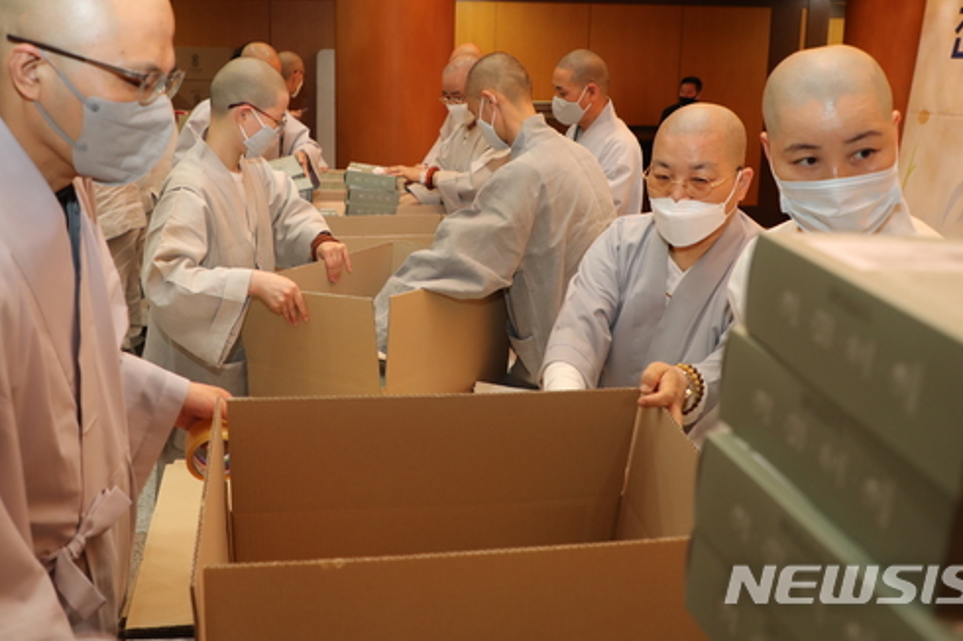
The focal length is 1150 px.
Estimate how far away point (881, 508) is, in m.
0.578
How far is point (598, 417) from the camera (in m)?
1.110
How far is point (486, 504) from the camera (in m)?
1.121
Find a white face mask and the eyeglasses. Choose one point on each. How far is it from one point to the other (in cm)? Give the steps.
White face mask: at (116, 136), depth ≈ 108.5 cm
Eyeglasses: at (128, 75), depth ≈ 106.2 cm
Difference in the image plane ≈ 5.7 cm
Depth difference = 108.5 - 106.2 = 2.3 cm
Total distance = sqrt(difference in the image plane^2 + depth difference^2) = sqrt(5.7^2 + 2.3^2) = 6.1 cm
